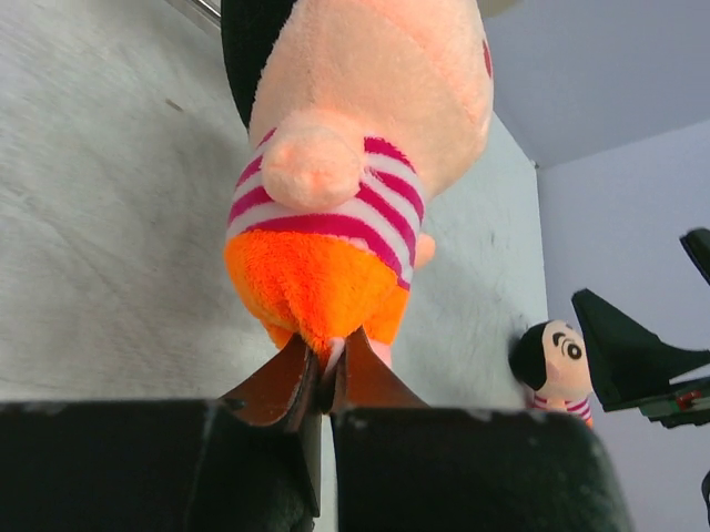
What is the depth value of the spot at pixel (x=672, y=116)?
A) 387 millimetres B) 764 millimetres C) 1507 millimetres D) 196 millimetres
B
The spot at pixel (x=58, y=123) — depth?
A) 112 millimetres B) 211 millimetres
B
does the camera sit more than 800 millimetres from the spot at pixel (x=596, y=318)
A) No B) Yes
A
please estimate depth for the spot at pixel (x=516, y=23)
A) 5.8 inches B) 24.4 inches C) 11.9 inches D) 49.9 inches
B
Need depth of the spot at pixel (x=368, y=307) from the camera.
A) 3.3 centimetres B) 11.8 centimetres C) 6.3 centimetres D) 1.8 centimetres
B
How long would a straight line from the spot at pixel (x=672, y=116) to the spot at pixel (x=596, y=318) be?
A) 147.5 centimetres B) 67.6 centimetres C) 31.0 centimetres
B
